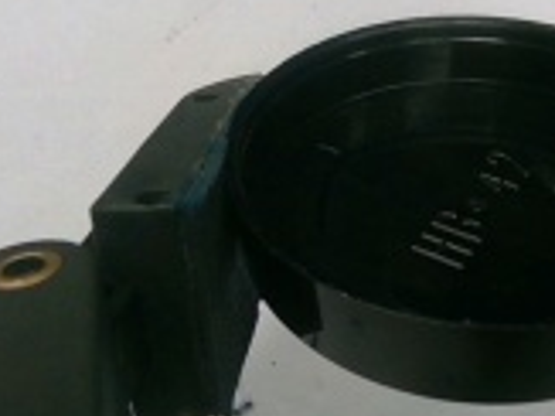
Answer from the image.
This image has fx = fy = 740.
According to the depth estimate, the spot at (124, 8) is 9.5 inches from the camera.
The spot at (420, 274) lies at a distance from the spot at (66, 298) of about 1.5 inches.
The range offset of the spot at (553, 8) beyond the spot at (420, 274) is 4.2 inches.
